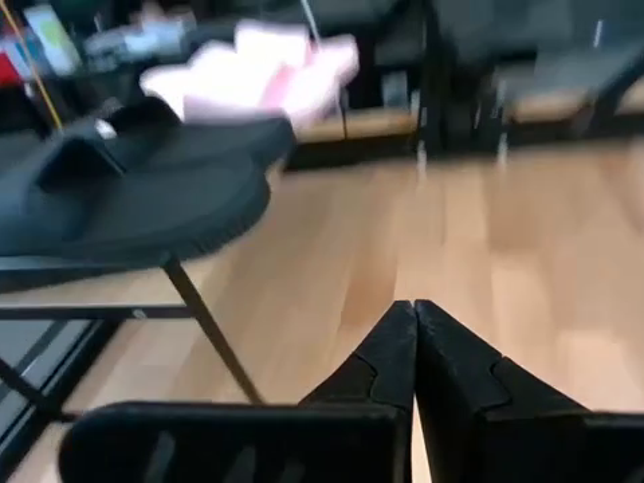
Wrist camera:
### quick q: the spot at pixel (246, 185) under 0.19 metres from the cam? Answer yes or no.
No.

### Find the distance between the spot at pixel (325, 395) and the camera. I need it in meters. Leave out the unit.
0.061

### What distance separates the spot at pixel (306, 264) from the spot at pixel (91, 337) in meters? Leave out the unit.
0.222

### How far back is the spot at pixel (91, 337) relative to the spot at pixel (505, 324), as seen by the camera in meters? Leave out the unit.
0.093

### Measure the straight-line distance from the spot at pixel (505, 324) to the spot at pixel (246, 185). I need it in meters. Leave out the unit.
0.241

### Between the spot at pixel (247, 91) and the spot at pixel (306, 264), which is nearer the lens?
spot at pixel (247, 91)

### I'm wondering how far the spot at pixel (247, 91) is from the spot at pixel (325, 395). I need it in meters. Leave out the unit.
0.356

